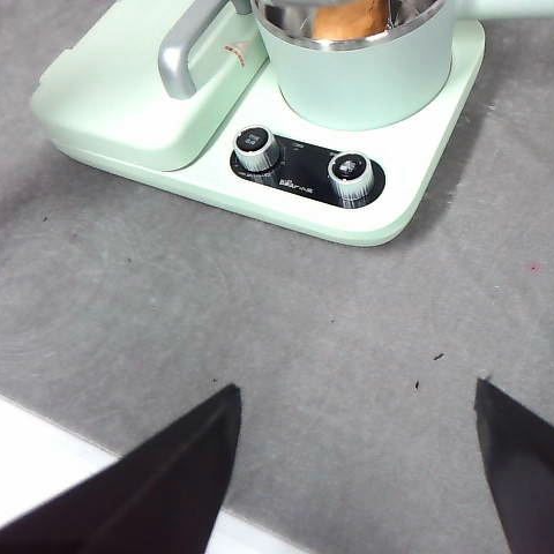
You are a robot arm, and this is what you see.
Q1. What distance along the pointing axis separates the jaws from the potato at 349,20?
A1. 319 mm

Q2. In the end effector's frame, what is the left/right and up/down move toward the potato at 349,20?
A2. left 5 mm and up 108 mm

